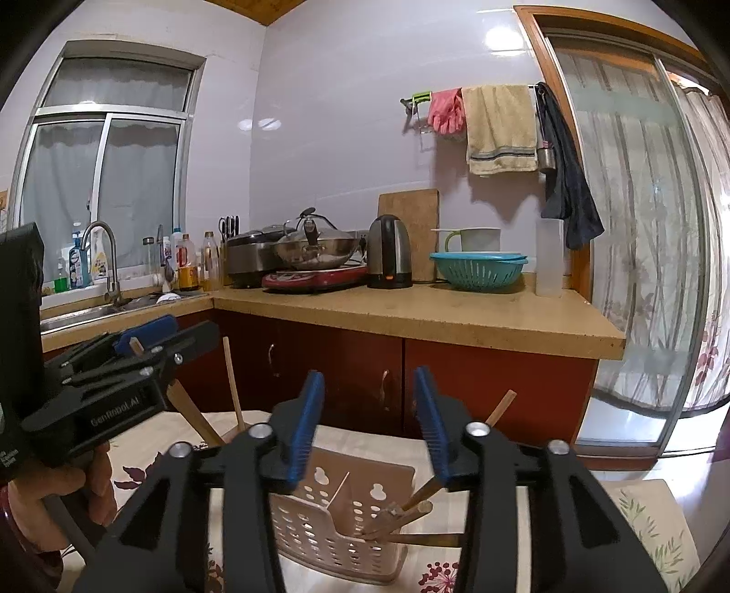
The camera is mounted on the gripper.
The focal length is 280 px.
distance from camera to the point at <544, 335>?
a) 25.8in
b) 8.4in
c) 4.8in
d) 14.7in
d
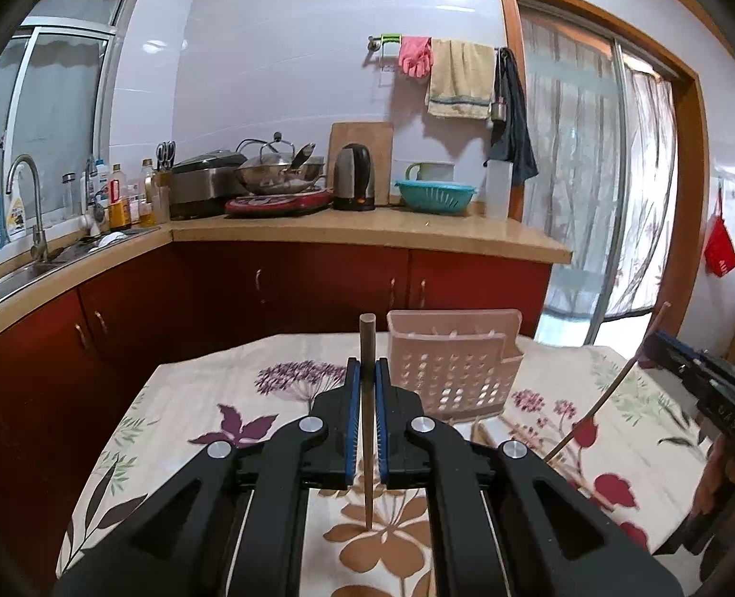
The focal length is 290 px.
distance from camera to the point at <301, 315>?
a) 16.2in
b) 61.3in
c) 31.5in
c
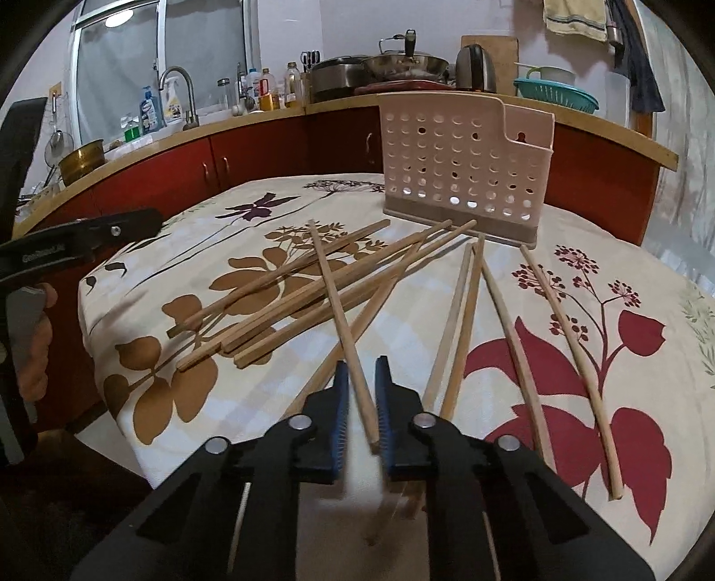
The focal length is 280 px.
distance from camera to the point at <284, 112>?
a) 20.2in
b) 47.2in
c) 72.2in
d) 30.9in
d
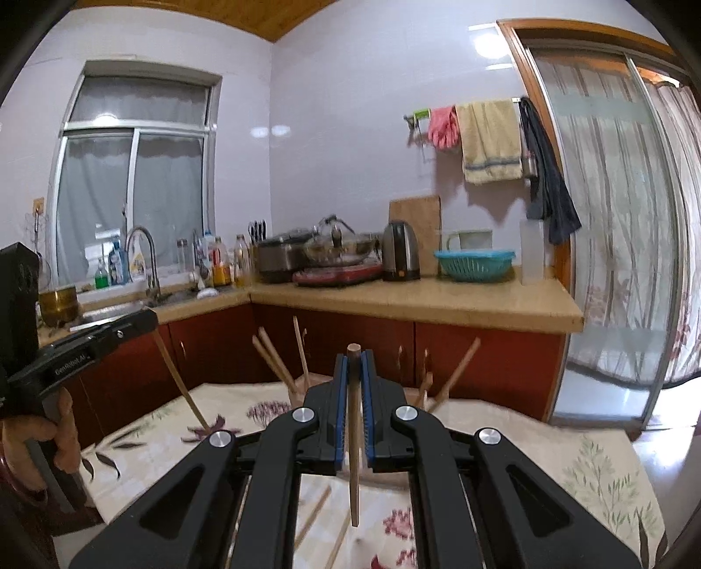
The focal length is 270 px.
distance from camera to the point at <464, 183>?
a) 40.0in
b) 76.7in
a
